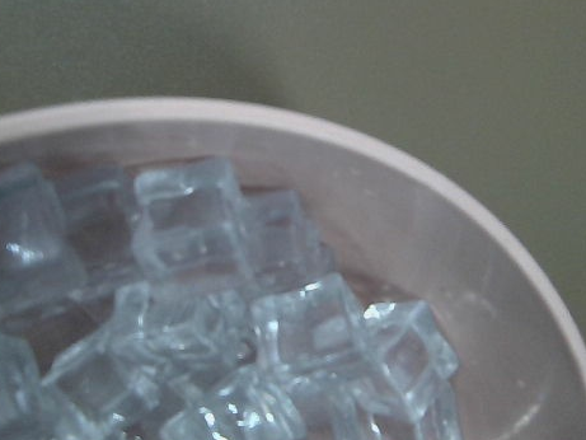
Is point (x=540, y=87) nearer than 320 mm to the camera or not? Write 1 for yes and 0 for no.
1

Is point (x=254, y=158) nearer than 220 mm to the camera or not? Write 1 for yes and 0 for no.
1

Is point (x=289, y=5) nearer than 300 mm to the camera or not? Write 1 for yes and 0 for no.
1

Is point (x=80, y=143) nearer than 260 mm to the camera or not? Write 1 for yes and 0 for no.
1

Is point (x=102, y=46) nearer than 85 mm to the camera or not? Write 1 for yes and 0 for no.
0

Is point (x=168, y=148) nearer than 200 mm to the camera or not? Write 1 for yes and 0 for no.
1

